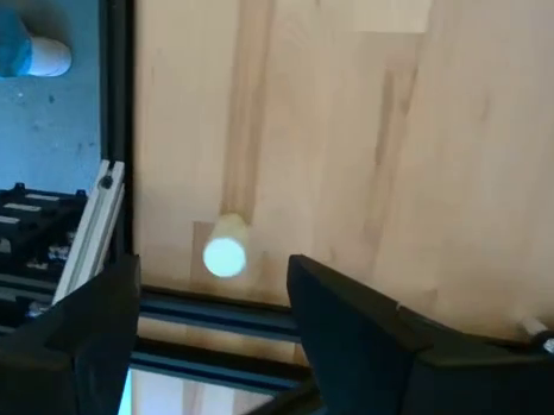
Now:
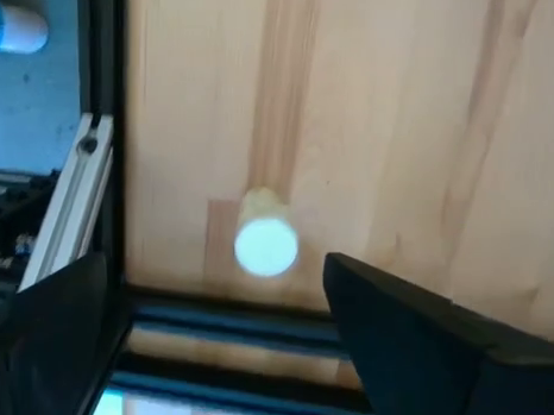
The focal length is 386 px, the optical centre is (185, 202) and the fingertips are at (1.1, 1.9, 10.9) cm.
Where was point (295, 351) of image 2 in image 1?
[262, 336]
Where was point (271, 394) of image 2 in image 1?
[244, 369]
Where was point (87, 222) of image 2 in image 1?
[104, 240]
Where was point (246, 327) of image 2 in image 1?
[224, 317]
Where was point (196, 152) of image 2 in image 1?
[184, 187]
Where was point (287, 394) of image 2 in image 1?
[256, 369]
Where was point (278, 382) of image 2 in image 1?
[251, 360]
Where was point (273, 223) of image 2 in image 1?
[238, 240]
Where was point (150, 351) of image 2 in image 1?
[153, 335]
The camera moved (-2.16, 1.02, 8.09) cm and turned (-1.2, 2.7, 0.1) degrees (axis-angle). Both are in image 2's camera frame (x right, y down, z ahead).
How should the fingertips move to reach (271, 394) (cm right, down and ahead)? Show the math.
Same point in image 1: (244, 369)
Lens distortion: small
Corrected for the turn = (244, 369) rotated by (1.2, -2.7, -0.1) degrees = (225, 358)
Parallax in x = 225 − 271 = -46 px
Pixels from centre = 225 − 185 = 40 px
Depth = (focal length × move right − pixels from centre × move ahead) ÷ parallax = (386 × (-2.16) − 40 × 8.09) ÷ (-46) = (-833.76 − 323.6) ÷ (-46) = -1157.36 ÷ (-46) = 25.2 cm
Right of the camera ≈ 5.7 cm
Down from the camera ≈ 12.7 cm
From the fingertips = (right, down, depth) − fingertips = (5.7, 12.7, 25.2) − (1.1, 1.9, 10.9) = (4.6, 10.8, 14.3) cm
Between the fingers? no
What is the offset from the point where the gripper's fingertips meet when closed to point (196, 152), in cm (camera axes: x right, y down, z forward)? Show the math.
Same point in image 1: (184, 187)
Lens distortion: small
Corrected for the turn = (184, 187) rotated by (1.2, -2.7, -0.1) degrees = (166, 179)
Parallax in x = 166 − 196 = -30 px
Pixels from centre = 166 − 185 = -19 px
Depth = (focal length × move right − pixels from centre × move ahead) ÷ parallax = (386 × (-2.16) − (-19) × 8.09) ÷ (-30) = (-833.76 − (-153.71)) ÷ (-30) = -680.05 ÷ (-30) = 22.7 cm
Right of the camera = (x − centre x) × depth ÷ focal length = (196 − 185) × 22.7 ÷ 386 = 0.6 cm
Down from the camera = (y − centre y) × depth ÷ focal length = (152 − 202) × 22.7 ÷ 386 = -2.9 cm
From the fingertips = (right, down, depth) − fingertips = (0.6, -2.9, 22.7) − (1.1, 1.9, 10.9) = (-0.5, -4.8, 11.8) cm
Between the fingers? no
